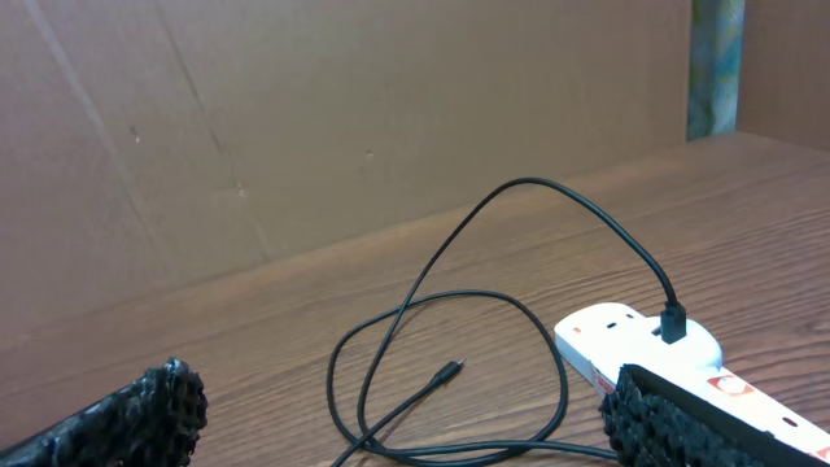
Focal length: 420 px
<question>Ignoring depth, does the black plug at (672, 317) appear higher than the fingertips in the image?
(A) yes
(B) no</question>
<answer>(A)</answer>
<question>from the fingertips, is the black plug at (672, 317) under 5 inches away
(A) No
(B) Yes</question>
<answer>(A)</answer>
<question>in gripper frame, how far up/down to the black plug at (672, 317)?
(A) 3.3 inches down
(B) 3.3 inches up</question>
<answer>(A)</answer>
